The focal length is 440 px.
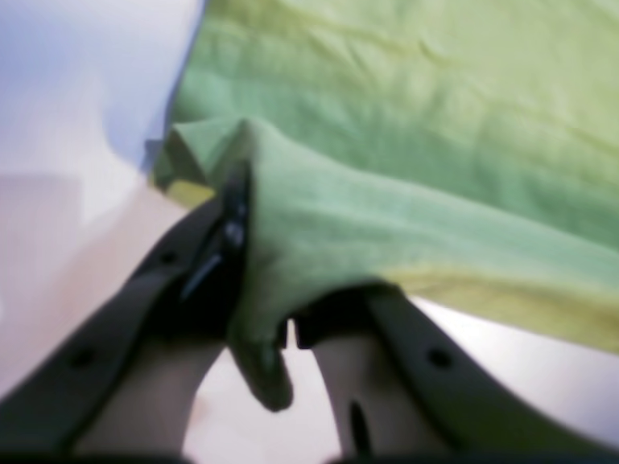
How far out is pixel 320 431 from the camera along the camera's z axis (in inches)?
8.59

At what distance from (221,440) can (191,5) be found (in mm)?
199

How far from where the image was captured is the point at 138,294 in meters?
0.08

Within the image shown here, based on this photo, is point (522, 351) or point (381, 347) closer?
point (381, 347)

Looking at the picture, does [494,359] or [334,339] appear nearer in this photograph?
[334,339]

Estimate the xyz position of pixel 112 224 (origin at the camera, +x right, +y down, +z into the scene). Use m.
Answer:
(-0.088, -0.003, 0.187)

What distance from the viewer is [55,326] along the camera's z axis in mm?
192

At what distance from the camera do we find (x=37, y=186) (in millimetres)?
179

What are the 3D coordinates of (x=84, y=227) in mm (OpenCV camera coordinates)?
(-100, -2, 185)

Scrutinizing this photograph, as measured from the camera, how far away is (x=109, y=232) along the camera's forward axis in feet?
0.61

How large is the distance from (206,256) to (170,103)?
0.12 metres

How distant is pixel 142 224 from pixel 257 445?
0.12 m

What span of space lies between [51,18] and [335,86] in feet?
0.39

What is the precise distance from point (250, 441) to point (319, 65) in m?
0.18

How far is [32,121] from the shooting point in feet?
0.57

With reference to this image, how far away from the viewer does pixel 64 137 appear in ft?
0.58

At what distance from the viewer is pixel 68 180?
0.18m

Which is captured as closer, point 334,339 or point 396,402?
point 396,402

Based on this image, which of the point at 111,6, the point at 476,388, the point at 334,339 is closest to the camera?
the point at 476,388

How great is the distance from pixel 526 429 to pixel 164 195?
162 millimetres

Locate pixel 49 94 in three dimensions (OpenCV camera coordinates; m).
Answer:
(-0.109, -0.058, 0.171)

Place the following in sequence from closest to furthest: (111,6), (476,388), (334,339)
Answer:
(476,388), (334,339), (111,6)

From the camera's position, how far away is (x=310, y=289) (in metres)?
0.09
